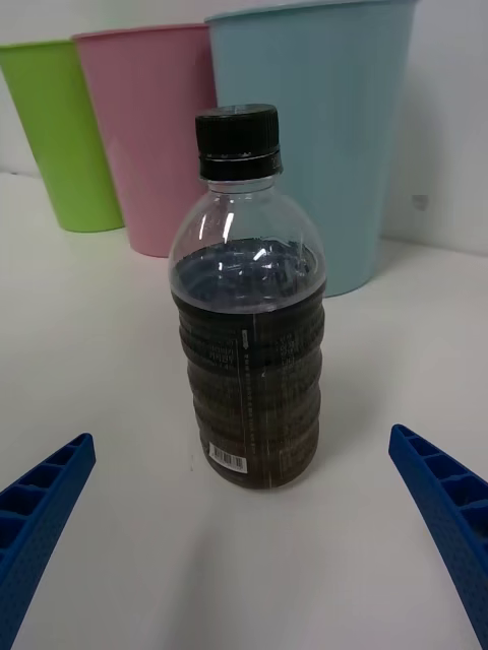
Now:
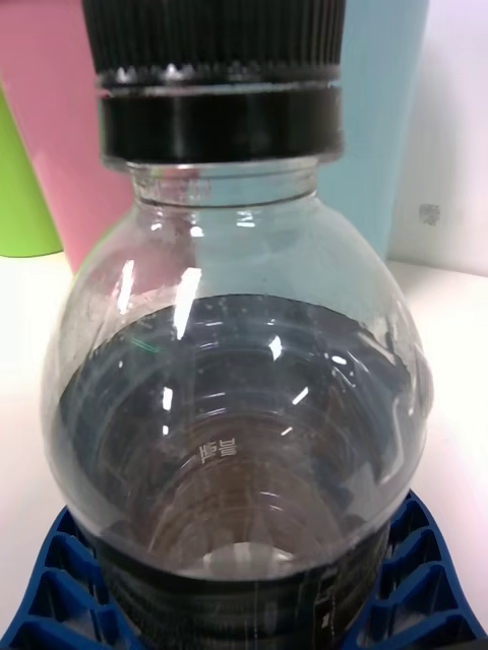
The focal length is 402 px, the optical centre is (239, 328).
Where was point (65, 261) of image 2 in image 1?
[123, 236]
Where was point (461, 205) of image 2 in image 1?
[444, 194]
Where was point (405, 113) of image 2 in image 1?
[390, 123]
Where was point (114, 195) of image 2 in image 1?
[172, 181]
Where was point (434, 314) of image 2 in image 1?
[417, 278]
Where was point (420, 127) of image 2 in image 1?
[412, 132]
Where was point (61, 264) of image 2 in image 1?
[120, 238]
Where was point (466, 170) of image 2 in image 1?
[447, 166]
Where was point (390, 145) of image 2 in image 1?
[379, 147]
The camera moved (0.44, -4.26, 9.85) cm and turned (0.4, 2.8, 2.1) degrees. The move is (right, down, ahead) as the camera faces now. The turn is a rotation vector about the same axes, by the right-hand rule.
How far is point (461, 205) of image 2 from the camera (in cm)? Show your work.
In image 1: (444, 194)
Lens distortion: small
With the camera's turn undone = (444, 194) rotated by (-0.4, -2.8, -2.1) degrees = (415, 193)
Shift in x = 415 - 461 = -46 px
Pixels from centre = 415 - 239 = 176 px
Depth = (focal length * move right - pixels from centre * move ahead) / shift = (402 * 0.44 - 176 * 9.85) / (-46) = (176.88 - 1733.6) / (-46) = -1556.72 / (-46) = 33.8 cm
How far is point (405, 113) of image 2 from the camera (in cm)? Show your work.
In image 1: (390, 123)
Lens distortion: small
With the camera's turn undone = (390, 123) rotated by (-0.4, -2.8, -2.1) degrees = (360, 125)
Shift in x = 360 - 405 = -45 px
Pixels from centre = 360 - 239 = 121 px
Depth = (focal length * move right - pixels from centre * move ahead) / shift = (402 * 0.44 - 121 * 9.85) / (-45) = (176.88 - 1191.85) / (-45) = -1014.97 / (-45) = 22.6 cm
